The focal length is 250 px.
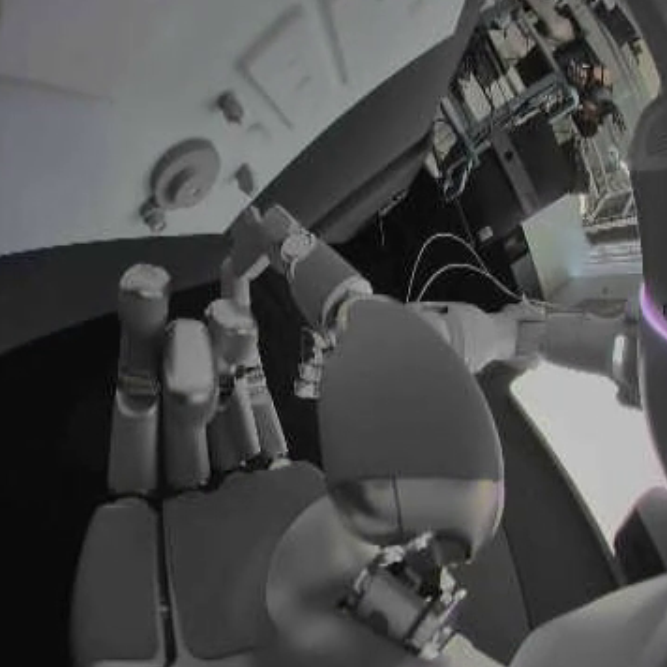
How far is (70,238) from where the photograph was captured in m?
0.11

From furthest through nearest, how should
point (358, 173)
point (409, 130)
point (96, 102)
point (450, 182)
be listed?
point (450, 182) → point (358, 173) → point (409, 130) → point (96, 102)

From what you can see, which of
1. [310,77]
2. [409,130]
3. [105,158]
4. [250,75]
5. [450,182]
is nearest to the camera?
[105,158]

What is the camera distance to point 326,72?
17.1 centimetres

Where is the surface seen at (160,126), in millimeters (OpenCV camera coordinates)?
(-106, -107, 113)

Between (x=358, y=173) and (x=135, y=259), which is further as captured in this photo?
(x=358, y=173)

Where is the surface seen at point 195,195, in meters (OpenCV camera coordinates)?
(-0.111, -0.092, 0.175)

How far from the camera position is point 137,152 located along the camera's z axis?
0.377 ft

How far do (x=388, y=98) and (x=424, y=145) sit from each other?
0.64 m

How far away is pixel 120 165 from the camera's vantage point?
111 millimetres

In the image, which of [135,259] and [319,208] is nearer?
[135,259]

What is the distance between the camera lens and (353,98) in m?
0.24

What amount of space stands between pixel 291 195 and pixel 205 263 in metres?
0.18

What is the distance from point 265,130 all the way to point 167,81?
0.10 meters

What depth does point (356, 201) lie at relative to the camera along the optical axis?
3.043 ft

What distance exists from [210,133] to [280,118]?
7.3 centimetres

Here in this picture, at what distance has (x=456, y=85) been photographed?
903 mm

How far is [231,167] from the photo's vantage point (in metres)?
0.21

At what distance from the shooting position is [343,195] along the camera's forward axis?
26.24 inches

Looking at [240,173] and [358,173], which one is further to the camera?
[358,173]

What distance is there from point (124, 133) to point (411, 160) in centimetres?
96.4

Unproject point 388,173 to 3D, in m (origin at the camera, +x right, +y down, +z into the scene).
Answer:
(0.223, -0.481, 0.882)

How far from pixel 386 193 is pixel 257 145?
1131 mm
